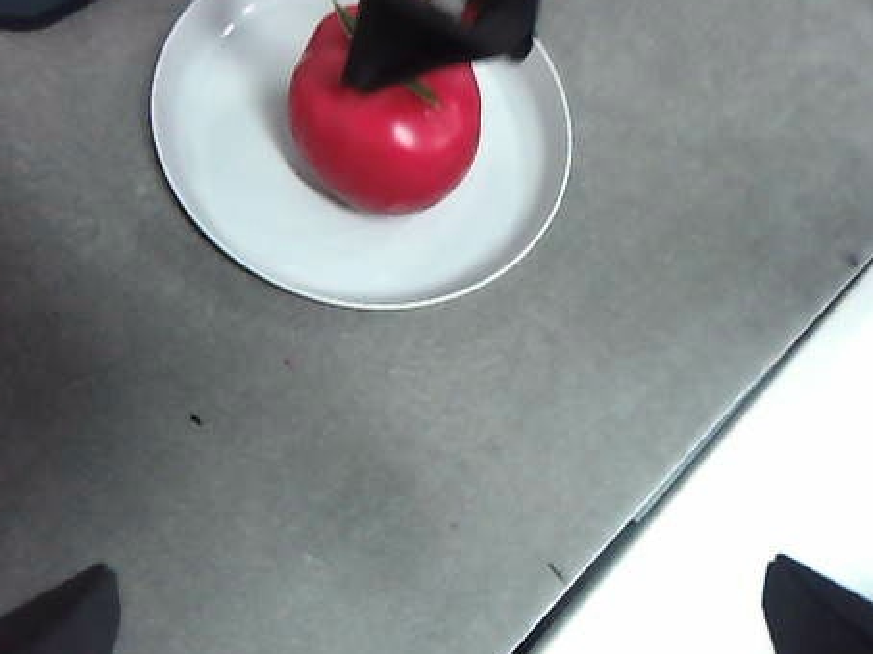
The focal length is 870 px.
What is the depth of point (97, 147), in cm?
38.2
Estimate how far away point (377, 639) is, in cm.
33.8
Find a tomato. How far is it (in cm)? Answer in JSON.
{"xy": [389, 150], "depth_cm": 34.2}
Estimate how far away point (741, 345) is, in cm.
41.0
